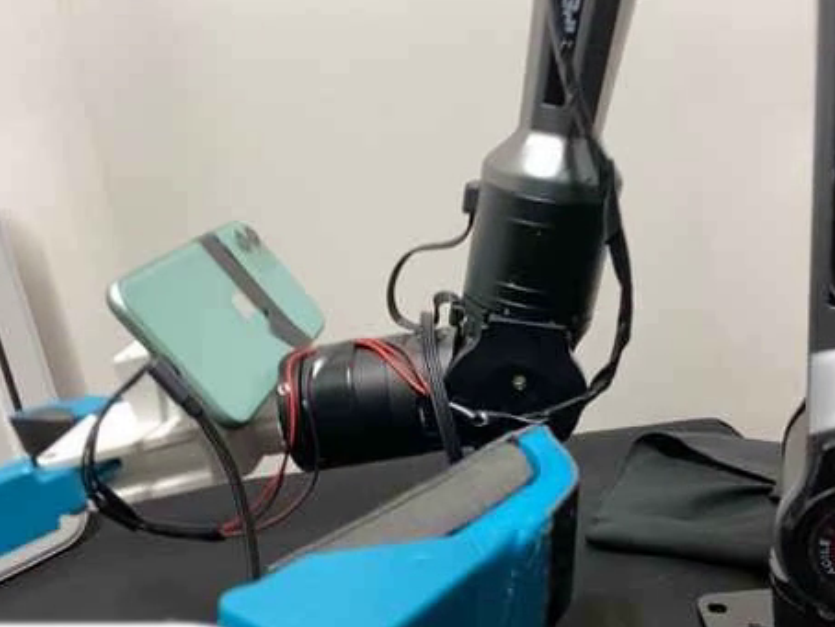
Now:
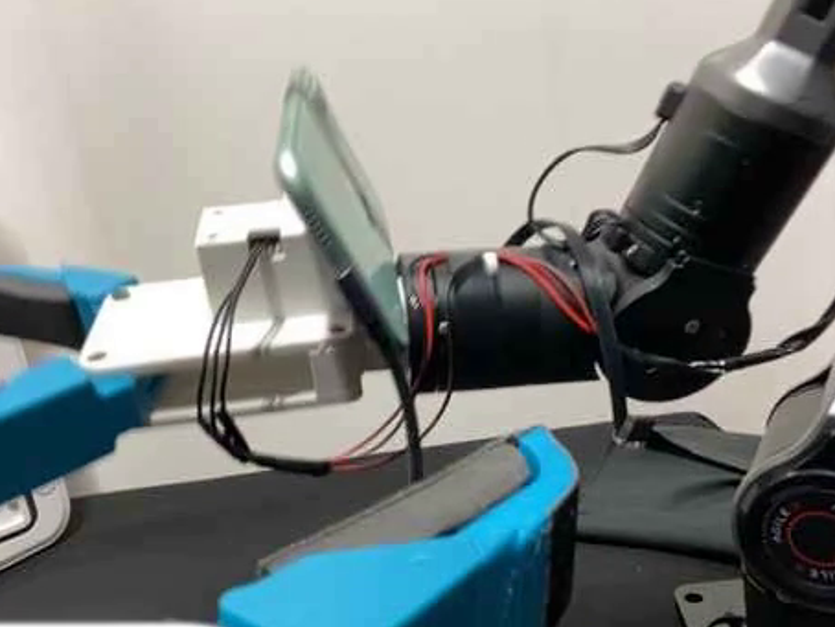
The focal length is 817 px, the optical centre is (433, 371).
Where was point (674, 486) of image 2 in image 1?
[691, 494]
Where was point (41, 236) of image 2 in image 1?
[61, 238]
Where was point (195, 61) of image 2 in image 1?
[216, 65]
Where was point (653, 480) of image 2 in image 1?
[674, 488]
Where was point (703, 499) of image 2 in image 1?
[723, 507]
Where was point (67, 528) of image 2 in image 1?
[84, 532]
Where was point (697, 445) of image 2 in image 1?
[719, 453]
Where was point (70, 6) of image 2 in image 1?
[92, 9]
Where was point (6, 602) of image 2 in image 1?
[23, 604]
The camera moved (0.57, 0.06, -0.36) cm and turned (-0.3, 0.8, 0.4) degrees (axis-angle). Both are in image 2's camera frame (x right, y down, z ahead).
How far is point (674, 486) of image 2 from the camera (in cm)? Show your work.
Same point in image 1: (691, 494)
Lens distortion: small
Corrected for the turn = (691, 494) rotated by (0.3, -0.8, -0.4) degrees = (679, 487)
Disparity in x = 679 - 674 = 5 px, too small to triangulate
Depth ≈ 64.6 cm
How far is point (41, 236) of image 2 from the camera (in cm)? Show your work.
Same point in image 1: (61, 238)
Lens distortion: small
Corrected for the turn = (61, 238) rotated by (0.3, -0.8, -0.4) degrees = (46, 235)
Disparity in x = 46 - 41 = 5 px, too small to triangulate
Depth ≈ 74.5 cm
